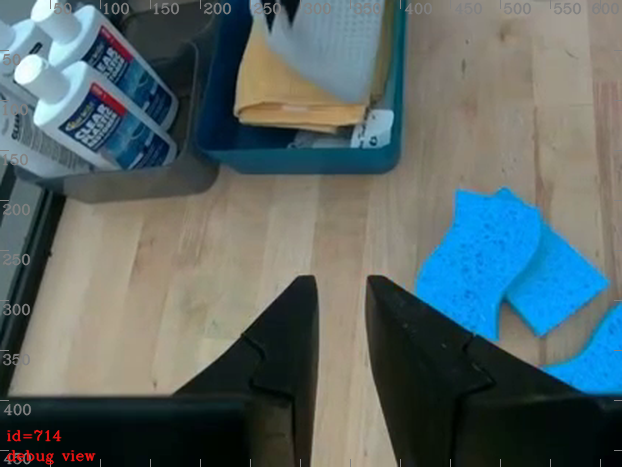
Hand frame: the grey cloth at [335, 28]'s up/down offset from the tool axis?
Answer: 6.1cm up
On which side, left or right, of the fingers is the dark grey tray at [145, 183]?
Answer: left
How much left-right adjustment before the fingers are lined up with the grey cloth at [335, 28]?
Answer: 2.3cm to the right
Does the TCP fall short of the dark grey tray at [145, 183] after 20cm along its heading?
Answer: yes
